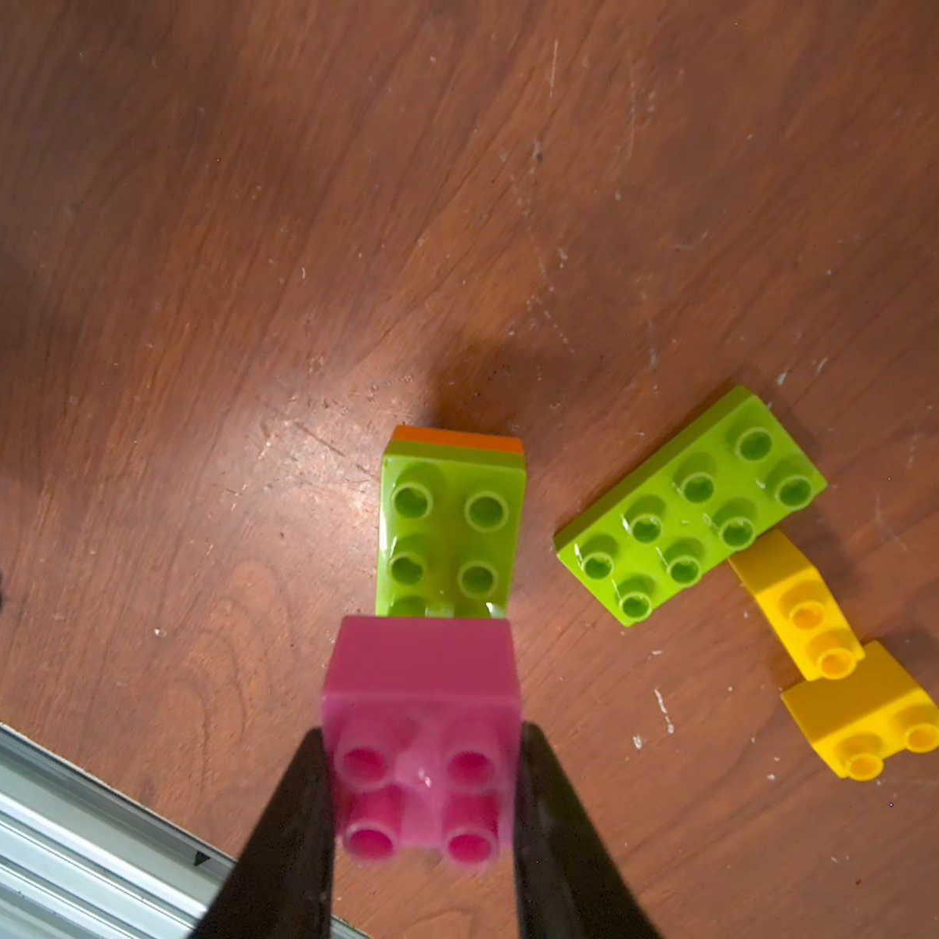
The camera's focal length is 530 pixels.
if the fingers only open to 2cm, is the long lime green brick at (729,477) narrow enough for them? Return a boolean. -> false
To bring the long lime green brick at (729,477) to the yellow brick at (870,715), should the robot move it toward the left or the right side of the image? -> right
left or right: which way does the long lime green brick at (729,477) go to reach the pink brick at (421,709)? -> left
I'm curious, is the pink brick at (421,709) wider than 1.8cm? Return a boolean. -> true
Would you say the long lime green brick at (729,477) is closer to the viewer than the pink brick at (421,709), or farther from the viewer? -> farther
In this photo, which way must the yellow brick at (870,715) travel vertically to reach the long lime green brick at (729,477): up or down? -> up
